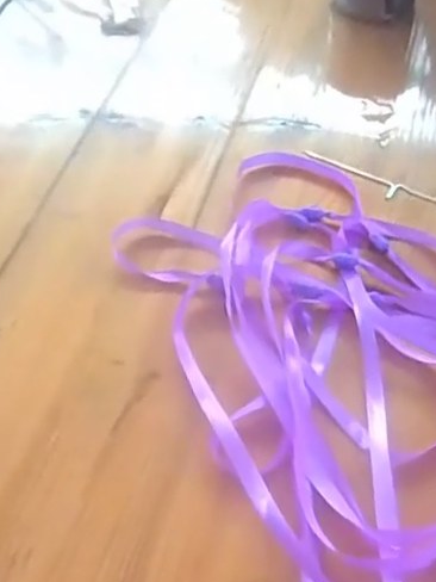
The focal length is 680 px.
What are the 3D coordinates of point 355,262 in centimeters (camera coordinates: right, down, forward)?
(8.9, -1.7, 42.6)

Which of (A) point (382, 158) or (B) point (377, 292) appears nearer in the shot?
(B) point (377, 292)

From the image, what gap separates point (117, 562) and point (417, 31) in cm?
51.1

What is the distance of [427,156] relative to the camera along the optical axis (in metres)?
0.491

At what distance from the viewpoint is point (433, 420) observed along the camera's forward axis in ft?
1.165

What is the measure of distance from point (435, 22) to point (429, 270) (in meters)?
0.310

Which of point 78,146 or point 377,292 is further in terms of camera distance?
point 78,146

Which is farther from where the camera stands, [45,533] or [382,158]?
[382,158]

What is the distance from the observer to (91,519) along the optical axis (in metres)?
0.348

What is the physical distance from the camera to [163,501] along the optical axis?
0.349m

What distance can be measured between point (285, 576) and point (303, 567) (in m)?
0.010

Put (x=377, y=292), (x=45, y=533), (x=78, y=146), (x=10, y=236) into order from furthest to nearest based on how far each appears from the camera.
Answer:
1. (x=78, y=146)
2. (x=10, y=236)
3. (x=377, y=292)
4. (x=45, y=533)

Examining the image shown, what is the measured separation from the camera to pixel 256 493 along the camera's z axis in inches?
13.18

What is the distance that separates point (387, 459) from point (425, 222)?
18.2cm

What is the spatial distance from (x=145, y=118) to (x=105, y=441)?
0.269 metres

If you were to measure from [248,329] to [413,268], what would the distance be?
0.119 meters

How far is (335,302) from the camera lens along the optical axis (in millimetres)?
411

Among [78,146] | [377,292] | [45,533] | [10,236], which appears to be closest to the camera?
[45,533]

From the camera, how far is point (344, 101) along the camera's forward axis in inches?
21.35

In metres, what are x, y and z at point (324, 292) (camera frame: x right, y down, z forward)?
(0.066, 0.002, 0.414)

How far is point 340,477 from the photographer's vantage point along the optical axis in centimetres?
34.0

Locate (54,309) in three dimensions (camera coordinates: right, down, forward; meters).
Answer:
(-0.098, 0.012, 0.432)

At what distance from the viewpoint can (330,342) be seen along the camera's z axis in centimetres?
39.4
